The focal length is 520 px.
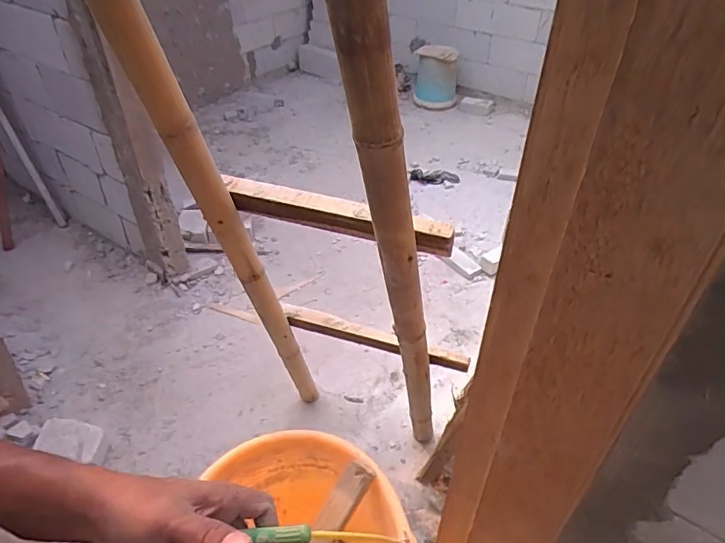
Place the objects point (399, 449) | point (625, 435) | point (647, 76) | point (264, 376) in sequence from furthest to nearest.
1. point (264, 376)
2. point (399, 449)
3. point (625, 435)
4. point (647, 76)

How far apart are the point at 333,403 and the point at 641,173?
158.8 cm

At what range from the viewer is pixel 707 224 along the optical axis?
0.773ft

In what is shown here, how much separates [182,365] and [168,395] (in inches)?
4.81

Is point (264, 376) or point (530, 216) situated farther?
point (264, 376)

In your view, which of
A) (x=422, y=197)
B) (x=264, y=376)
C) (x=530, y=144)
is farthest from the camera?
(x=422, y=197)

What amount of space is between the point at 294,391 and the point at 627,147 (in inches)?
63.22

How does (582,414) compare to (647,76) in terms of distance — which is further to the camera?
(582,414)

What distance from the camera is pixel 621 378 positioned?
1.023 ft

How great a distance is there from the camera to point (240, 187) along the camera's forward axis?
946 mm

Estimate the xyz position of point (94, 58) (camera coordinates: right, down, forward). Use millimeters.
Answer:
(-827, -659, 1592)

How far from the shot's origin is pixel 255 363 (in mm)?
1834

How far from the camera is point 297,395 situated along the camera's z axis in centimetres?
173.9

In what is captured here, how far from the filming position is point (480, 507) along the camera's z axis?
489 millimetres

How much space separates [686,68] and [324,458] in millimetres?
611

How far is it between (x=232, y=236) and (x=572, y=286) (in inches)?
30.82

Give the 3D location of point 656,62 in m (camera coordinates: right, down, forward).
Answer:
(0.123, -0.088, 0.216)

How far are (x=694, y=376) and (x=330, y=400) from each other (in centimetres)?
132.5

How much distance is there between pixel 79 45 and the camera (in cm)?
161.6

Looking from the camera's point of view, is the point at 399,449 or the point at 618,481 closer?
the point at 618,481

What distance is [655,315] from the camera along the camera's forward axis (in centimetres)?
27.4

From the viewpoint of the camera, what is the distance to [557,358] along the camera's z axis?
332 mm

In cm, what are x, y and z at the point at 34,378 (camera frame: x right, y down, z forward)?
(-114.3, 37.3, 179.7)
